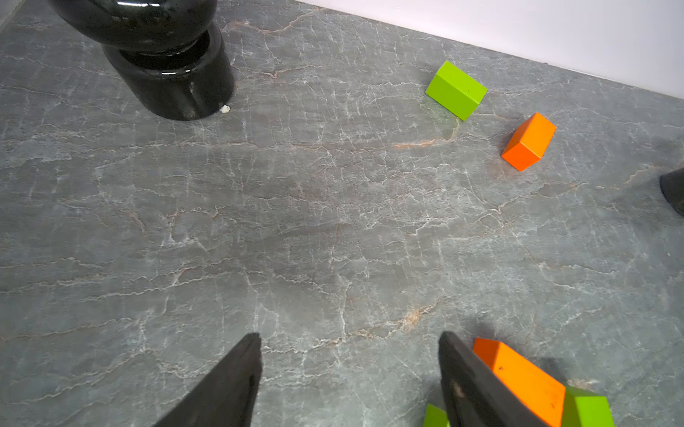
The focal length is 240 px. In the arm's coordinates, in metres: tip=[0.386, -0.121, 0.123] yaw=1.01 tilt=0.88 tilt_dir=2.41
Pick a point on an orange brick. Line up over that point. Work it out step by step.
Orange brick: pixel (540, 392)
Going straight down, the gripper lands at: (317, 332)
Gap right in the image ≈ 0.166 m
Gap up in the image ≈ -0.039 m
Image right, in the arm's axes = (cos(yaw), sin(yaw)) = (cos(1.01), sin(1.01)) = (0.532, 0.847)
Image up, in the arm's axes = (-sin(yaw), cos(yaw)) = (-0.847, 0.532)
Move = gap right * image right + gap up * image up = 0.166 * (0.532, 0.847) + (-0.039) * (-0.847, 0.532) = (0.121, 0.120) m
New position = tip + move = (0.386, -0.121) + (0.121, 0.120) = (0.507, -0.001) m
Distance to move = sqrt(0.121^2 + 0.120^2) = 0.170 m
Lined up before moving (within 0.02 m)? 0.170 >= 0.02, so no
